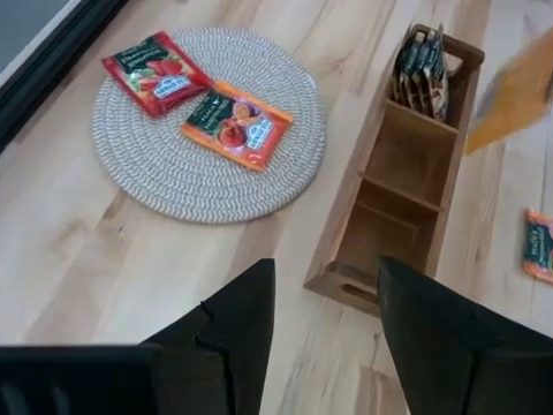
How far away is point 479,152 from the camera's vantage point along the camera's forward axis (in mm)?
358

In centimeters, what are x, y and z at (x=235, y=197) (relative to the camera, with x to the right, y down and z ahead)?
(-3.2, -0.8, 30.3)

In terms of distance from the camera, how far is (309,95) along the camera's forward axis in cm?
34.8

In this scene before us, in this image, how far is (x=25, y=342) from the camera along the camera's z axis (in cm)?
25.2

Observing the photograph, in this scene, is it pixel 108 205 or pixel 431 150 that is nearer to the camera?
pixel 108 205

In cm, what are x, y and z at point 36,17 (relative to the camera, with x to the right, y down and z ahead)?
(-88.4, -69.9, 141.7)

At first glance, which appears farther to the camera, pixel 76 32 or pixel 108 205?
pixel 76 32

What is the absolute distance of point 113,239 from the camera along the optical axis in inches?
11.23

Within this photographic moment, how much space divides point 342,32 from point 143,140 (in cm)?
23.9

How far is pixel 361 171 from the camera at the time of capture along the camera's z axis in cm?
27.7

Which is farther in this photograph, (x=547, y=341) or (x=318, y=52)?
(x=318, y=52)

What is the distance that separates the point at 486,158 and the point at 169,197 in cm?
29.9

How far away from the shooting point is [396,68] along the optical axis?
297 mm

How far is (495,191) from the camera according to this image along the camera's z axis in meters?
0.342

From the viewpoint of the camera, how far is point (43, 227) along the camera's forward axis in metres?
0.282

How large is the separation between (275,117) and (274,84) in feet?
0.125

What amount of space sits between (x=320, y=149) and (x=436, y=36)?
0.448 ft

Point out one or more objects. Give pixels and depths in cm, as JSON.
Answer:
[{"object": "round woven mat", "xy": [154, 173], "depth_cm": 30.2}]
